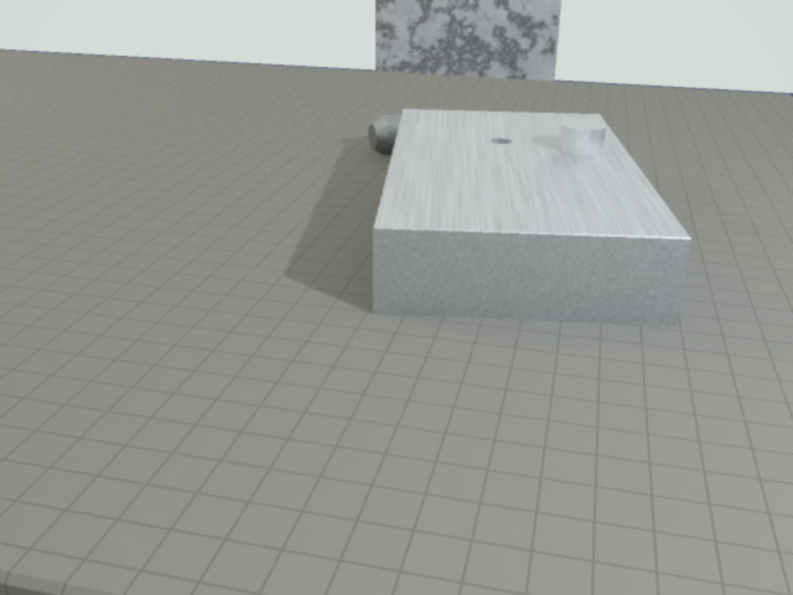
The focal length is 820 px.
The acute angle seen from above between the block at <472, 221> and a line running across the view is 86 degrees.
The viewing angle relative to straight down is 65 degrees.
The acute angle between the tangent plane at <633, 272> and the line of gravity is 0 degrees.
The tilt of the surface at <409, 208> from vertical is 90 degrees.
